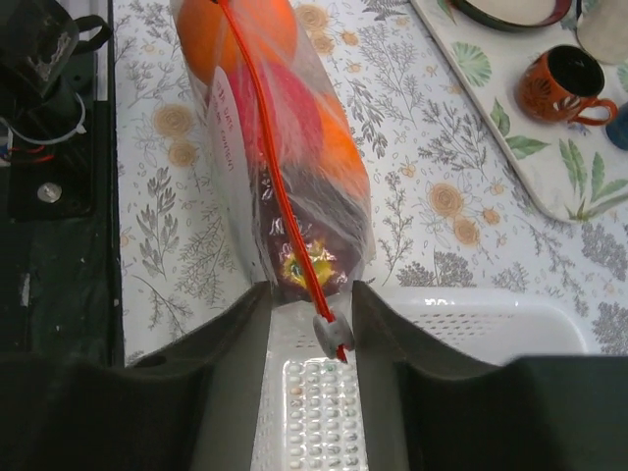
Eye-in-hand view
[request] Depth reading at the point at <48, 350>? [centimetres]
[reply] Depth: 31.4 cm.
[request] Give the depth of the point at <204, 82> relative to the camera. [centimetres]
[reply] I'd estimate 21.2 cm.
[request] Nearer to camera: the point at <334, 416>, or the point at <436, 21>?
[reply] Pretty sure it's the point at <334, 416>.
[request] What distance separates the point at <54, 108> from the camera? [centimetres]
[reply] 32.4 cm or so.
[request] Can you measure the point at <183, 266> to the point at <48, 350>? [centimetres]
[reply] Approximately 12.6 cm.
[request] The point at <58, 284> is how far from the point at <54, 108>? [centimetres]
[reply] About 15.0 cm, straight-line.
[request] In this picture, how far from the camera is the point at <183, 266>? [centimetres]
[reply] The camera is 35.3 cm from the point at <183, 266>.
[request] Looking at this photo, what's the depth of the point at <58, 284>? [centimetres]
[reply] About 33.2 cm from the camera.
